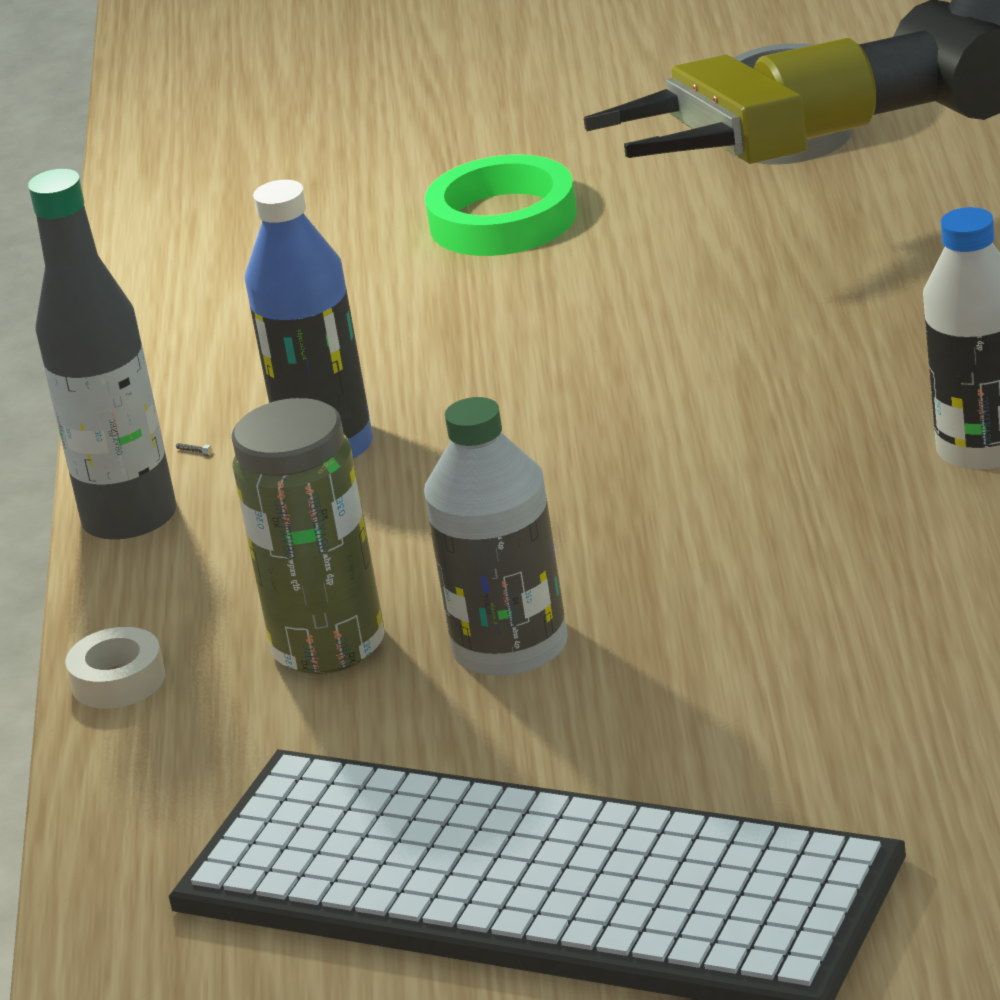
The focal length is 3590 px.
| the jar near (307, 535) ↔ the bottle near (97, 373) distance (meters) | 0.22 |
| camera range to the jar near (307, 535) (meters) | 1.98 |
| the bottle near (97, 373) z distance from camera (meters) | 2.13 |
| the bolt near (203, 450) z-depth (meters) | 2.26 |
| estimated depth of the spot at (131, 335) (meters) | 2.13 |
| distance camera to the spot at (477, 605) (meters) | 1.99 |
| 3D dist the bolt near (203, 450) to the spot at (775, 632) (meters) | 0.43 |
